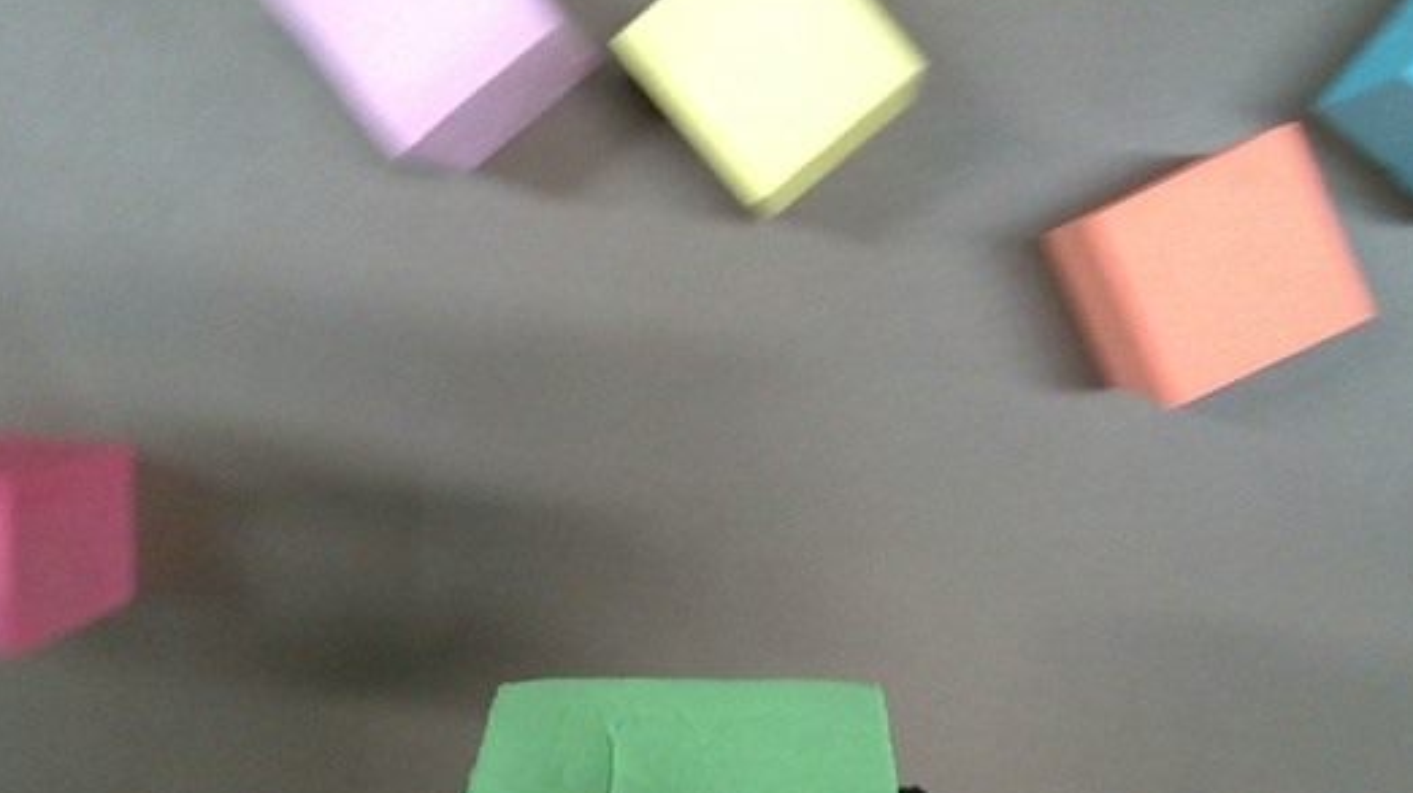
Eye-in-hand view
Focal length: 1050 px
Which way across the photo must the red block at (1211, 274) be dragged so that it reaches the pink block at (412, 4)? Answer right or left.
Left

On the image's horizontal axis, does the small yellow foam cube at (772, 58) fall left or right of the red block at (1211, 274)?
Left

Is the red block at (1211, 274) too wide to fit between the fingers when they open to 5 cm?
Yes

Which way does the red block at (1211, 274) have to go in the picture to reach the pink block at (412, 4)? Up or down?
Up

